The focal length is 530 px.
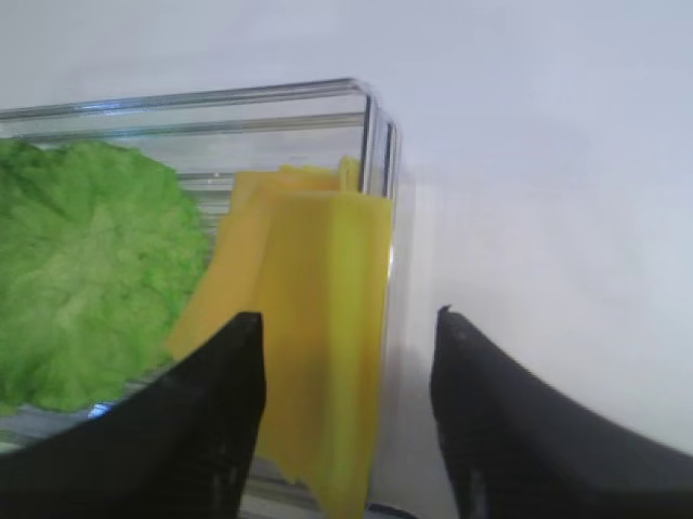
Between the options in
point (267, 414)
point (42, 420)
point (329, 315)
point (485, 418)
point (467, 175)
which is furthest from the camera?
point (42, 420)

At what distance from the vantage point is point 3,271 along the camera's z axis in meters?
0.231

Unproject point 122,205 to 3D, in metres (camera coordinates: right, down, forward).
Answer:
(-0.102, -0.017, 0.238)

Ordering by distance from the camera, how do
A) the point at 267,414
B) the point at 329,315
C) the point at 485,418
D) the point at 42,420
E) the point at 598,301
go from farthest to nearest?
1. the point at 42,420
2. the point at 598,301
3. the point at 267,414
4. the point at 329,315
5. the point at 485,418

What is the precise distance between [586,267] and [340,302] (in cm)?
10.3

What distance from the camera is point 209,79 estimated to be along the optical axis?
27.5 centimetres

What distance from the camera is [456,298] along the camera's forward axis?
0.210 metres

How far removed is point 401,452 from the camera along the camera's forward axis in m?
0.206

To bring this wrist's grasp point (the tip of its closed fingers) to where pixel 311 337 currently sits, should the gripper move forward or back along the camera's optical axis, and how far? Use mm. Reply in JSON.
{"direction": "forward", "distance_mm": 39}

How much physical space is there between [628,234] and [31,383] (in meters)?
0.245

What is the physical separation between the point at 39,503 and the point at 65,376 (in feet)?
0.651

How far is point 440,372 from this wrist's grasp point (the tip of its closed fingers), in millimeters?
22

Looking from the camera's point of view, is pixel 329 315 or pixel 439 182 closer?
pixel 329 315

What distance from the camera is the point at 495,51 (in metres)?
0.225

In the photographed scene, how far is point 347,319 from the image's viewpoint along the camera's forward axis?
0.147 metres

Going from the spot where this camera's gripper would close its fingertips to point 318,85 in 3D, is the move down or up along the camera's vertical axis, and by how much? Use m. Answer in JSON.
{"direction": "up", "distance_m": 0.084}

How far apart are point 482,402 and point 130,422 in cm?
5.2

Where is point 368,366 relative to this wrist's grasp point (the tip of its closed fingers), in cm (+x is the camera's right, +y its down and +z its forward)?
(0.6, 0.2, 3.0)

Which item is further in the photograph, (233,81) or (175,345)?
(233,81)

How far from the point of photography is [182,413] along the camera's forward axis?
0.074m

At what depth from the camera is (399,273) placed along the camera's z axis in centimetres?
22.0

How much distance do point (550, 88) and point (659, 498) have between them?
0.192 metres

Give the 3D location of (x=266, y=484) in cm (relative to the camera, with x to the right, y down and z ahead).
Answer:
(-3.1, 9.1, 20.0)

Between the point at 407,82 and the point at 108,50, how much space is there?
0.182 meters

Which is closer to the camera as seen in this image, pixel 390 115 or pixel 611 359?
pixel 611 359

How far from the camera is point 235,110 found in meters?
0.201

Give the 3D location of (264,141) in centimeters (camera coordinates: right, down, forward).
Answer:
(-3.9, -4.7, 24.0)
